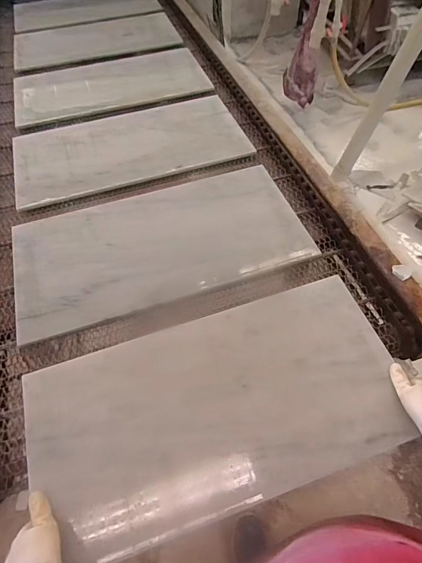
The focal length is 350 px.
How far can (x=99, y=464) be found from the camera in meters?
0.498

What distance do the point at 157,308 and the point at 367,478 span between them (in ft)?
3.091

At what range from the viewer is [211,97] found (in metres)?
1.027

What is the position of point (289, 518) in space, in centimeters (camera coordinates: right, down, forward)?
(23.9, 72.0, 103.5)

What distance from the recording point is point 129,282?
2.262ft

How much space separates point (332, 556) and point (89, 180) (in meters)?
0.828

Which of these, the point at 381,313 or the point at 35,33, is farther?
the point at 35,33

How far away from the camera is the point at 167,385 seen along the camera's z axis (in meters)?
0.548

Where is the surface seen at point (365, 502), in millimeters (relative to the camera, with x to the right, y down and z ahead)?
(482, 690, 1064)

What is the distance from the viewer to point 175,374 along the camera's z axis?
1.822 ft

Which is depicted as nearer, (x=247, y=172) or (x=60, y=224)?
(x=60, y=224)

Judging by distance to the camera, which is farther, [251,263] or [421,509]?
[421,509]

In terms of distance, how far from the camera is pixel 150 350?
0.571 meters

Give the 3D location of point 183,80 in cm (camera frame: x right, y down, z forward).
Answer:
(-8.7, -62.9, 110.5)

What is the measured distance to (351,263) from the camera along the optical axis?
2.335 ft

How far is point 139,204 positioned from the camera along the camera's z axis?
2.631 ft

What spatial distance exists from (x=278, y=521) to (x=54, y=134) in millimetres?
1285

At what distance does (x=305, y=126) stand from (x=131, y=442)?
7.002ft

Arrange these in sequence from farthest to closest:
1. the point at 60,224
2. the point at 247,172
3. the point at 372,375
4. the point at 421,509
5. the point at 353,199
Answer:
the point at 353,199
the point at 421,509
the point at 247,172
the point at 60,224
the point at 372,375

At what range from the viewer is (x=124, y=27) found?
1.336m

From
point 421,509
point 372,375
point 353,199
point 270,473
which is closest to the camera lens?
point 270,473

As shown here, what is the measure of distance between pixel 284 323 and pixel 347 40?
2.490 m

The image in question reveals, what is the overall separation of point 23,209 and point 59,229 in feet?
0.383
